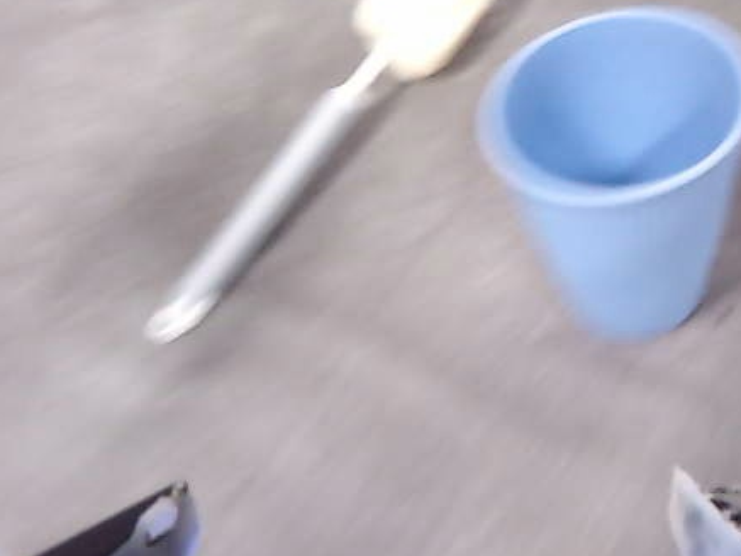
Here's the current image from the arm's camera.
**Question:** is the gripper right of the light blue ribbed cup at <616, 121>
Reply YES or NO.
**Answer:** NO.

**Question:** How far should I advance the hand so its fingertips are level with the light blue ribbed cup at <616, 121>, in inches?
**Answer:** 7.0in.

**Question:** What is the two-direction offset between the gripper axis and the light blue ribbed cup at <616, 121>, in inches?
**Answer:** 2.6in right, 2.0in up.

